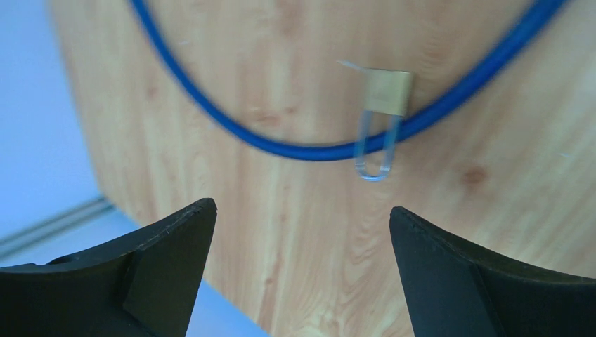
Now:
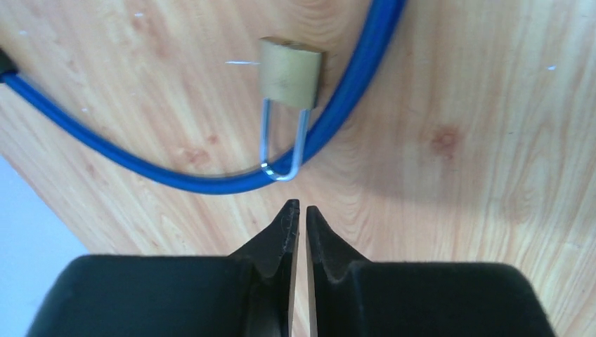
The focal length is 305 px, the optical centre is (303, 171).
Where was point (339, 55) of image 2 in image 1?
[429, 91]
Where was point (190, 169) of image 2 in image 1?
[254, 126]
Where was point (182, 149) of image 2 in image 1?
[256, 108]
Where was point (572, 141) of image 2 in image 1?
[556, 206]
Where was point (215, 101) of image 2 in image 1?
[312, 83]
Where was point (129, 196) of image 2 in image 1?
[176, 127]
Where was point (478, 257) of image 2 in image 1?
hidden
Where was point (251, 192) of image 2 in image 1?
[301, 163]
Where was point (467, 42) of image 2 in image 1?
[518, 118]
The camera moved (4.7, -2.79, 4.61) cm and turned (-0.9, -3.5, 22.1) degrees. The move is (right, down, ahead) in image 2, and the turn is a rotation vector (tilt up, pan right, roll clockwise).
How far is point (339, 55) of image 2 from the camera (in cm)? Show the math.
Match in image 1: (429, 91)
Lens distortion: small
Without the rotation = (429, 91) rotated by (0.9, 3.5, -22.1) degrees = (410, 38)
Parallax in x = 410 - 339 = 71 px
Pixels from centre = 410 - 303 = 107 px
Depth = (focal length · move right - pixels from centre · move ahead) / parallax = (305 · 4.7 - 107 · 4.61) / 71 = (1433.5 - 493.27) / 71 = 940.23 / 71 = 13.2 cm
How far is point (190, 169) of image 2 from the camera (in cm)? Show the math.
Match in image 1: (254, 126)
Lens distortion: small
Without the rotation = (254, 126) rotated by (0.9, 3.5, -22.1) degrees = (258, 140)
Parallax in x = 258 - 190 = 68 px
Pixels from centre = 258 - 303 = -45 px
Depth = (focal length · move right - pixels from centre · move ahead) / parallax = (305 · 4.7 - (-45) · 4.61) / 68 = (1433.5 - (-207.45)) / 68 = 1640.95 / 68 = 24.1 cm
